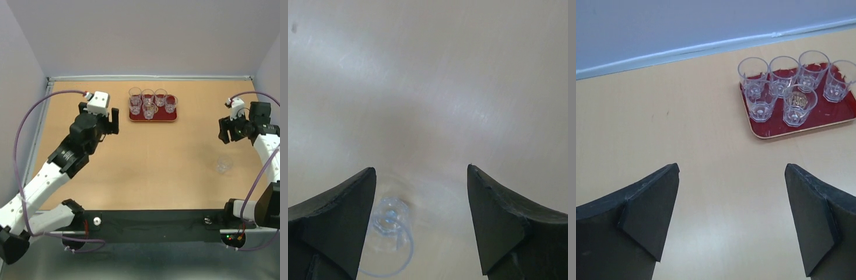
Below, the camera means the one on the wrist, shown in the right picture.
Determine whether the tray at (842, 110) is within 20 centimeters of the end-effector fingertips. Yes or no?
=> no
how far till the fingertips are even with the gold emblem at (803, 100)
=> approx. 312 millimeters
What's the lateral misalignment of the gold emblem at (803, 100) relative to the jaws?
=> right by 146 millimeters
